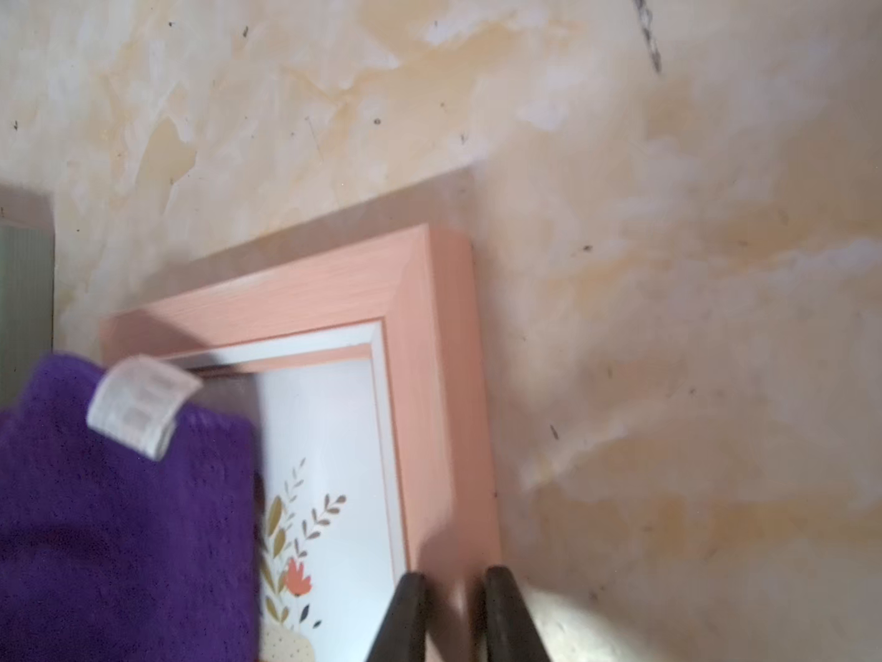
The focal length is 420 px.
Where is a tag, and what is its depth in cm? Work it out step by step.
Position in the image: (143, 391)
Edge pixels: (100, 381), (174, 417)
Size in pixels = sqrt((174 - 100)^2 + (417 - 381)^2) = 82 px
Physical size ≈ 2.3 cm
Depth = focal length * physical size / size in pixels = 420 * 2.3 / 82 = 11.8 cm
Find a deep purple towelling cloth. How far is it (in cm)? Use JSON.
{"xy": [63, 559], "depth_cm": 12.8}
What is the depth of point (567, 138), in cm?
9.5
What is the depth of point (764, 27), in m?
0.08
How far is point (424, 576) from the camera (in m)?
0.10
